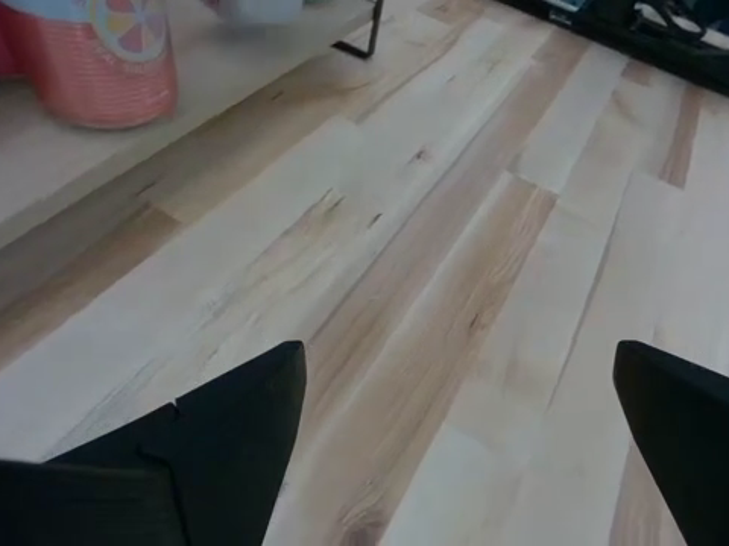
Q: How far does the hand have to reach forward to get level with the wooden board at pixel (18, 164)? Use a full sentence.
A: Measured along the approach axis, the fingertips are short of the wooden board at pixel (18, 164) by 12.4cm.
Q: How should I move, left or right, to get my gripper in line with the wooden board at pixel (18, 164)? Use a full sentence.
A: The wooden board at pixel (18, 164) is positioned to the gripper's left.
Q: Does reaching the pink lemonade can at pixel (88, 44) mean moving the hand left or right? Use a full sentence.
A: The side of the gripper that the pink lemonade can at pixel (88, 44) is on is the left.
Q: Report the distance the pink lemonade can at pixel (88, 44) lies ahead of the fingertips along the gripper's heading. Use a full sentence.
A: In the gripper's forward direction, the gap from the tips to the pink lemonade can at pixel (88, 44) measures 13.4cm.
